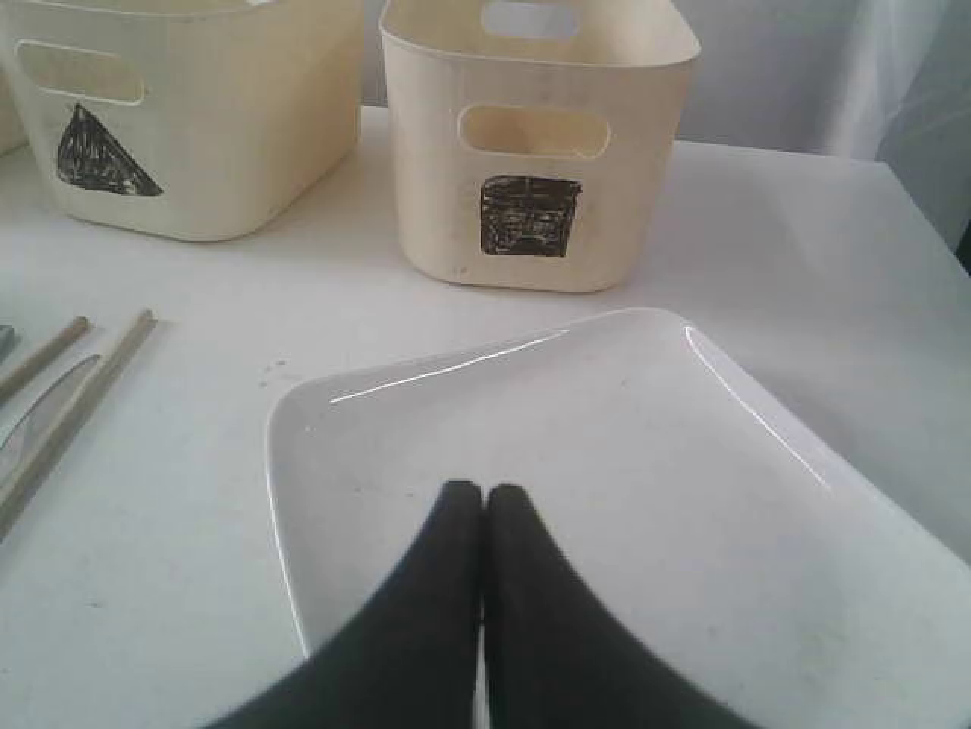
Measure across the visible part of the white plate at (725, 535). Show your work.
Real span ≈ 29.8 cm
Edges: (267, 443), (958, 560)
Span in the image = √((958 − 267)² + (560 − 443)²) = 701 px
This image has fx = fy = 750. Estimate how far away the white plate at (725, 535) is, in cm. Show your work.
Depth = focal length × real span / span in the image = 750 × 29.8 / 701 = 31.9 cm
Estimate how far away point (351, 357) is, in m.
0.41
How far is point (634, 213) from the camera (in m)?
0.44
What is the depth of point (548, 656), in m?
0.07
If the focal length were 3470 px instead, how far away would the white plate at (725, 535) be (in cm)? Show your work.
Depth = focal length × real span / span in the image = 3470 × 29.8 / 701 = 147.5 cm
